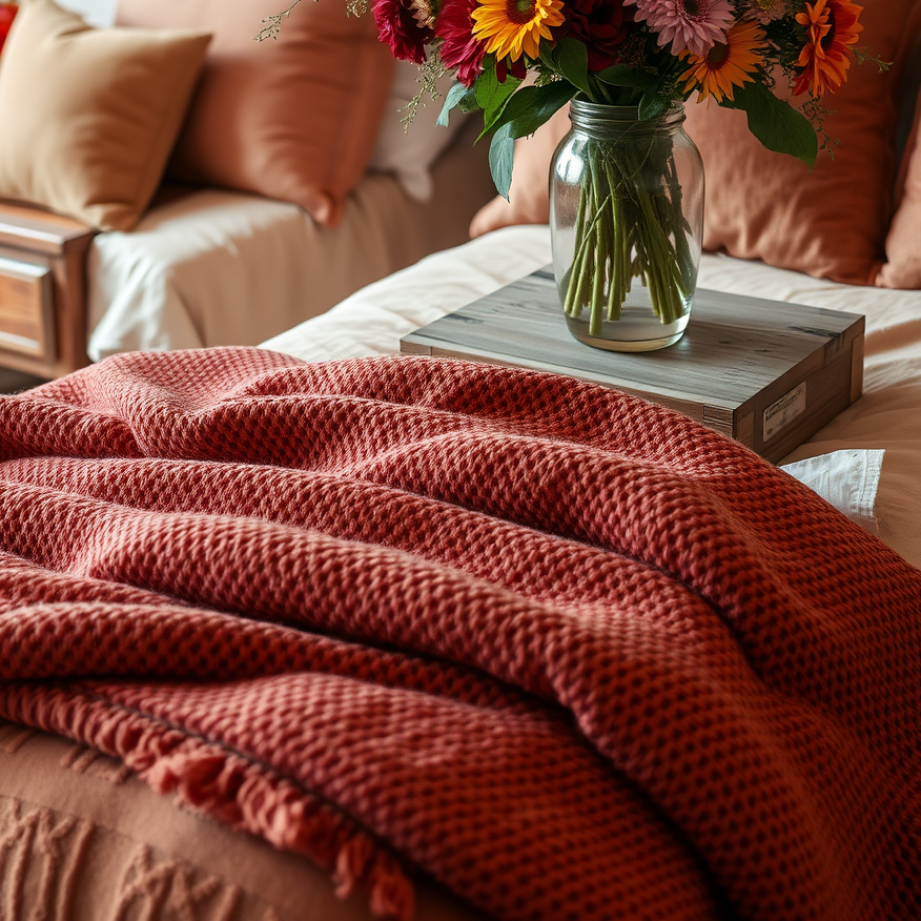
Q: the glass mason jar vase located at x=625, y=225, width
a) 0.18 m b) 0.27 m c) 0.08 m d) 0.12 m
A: d) 0.12 m
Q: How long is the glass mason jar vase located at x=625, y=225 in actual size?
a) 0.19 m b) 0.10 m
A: a) 0.19 m
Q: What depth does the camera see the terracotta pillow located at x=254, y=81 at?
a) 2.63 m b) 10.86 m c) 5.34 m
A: a) 2.63 m
